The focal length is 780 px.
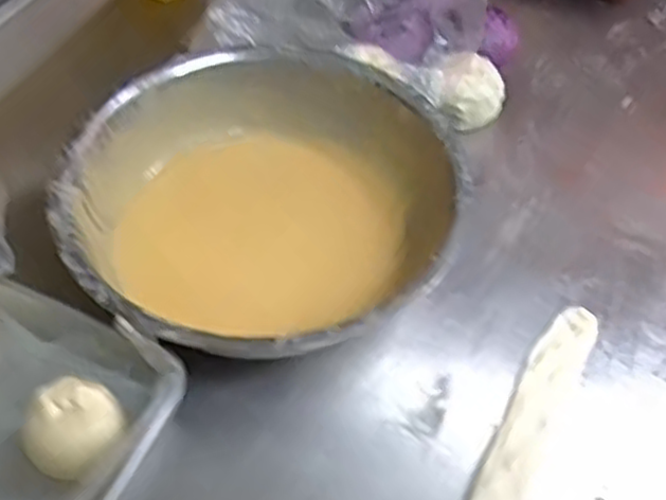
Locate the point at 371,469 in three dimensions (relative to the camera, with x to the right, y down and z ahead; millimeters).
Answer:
(28, 164, 579)

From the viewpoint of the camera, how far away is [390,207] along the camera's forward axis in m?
0.707

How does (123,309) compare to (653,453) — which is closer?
(123,309)

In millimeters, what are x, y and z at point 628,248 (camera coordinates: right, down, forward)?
(267, -1, 703)

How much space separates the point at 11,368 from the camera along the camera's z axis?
589 mm

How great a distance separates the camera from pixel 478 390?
61.4 cm

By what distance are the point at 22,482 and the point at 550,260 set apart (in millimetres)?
463

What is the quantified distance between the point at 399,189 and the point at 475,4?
0.303 meters

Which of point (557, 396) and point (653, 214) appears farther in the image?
point (653, 214)

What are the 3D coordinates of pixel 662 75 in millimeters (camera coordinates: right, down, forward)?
(377, -200, 892)

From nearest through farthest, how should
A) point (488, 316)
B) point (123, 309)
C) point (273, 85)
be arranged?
1. point (123, 309)
2. point (488, 316)
3. point (273, 85)

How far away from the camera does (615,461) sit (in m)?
0.576

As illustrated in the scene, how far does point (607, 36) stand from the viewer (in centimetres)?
90.9

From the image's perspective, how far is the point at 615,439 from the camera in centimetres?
58.8

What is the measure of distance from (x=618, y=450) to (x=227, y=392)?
301 mm

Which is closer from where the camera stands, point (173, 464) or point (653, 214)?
point (173, 464)

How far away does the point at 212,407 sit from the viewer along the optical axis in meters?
0.599

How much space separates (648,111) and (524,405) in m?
0.430

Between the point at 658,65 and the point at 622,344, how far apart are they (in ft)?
1.353

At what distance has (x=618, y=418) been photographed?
23.59 inches

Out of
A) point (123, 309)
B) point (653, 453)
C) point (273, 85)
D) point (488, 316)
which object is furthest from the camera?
point (273, 85)

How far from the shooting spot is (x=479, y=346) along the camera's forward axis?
2.107ft

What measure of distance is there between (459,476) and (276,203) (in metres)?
0.282
